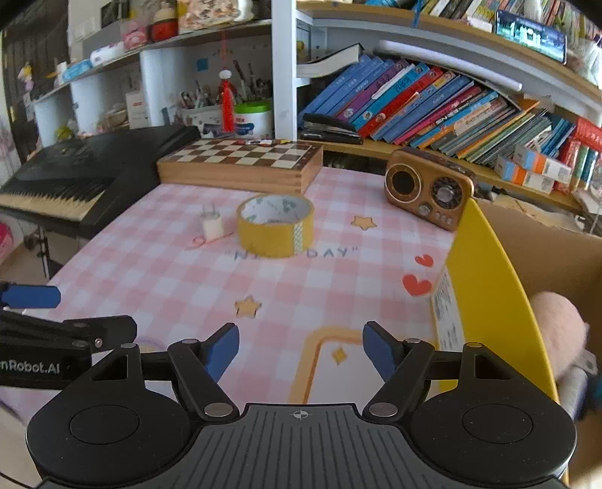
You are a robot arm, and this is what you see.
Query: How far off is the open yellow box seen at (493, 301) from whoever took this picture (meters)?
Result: 0.143
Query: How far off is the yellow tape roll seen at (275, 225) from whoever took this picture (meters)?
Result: 0.290
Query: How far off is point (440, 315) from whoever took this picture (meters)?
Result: 0.230
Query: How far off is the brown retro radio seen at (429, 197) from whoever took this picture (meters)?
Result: 0.356
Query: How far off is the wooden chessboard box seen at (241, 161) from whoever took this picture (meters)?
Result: 0.421
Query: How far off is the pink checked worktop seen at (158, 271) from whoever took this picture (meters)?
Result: 0.294
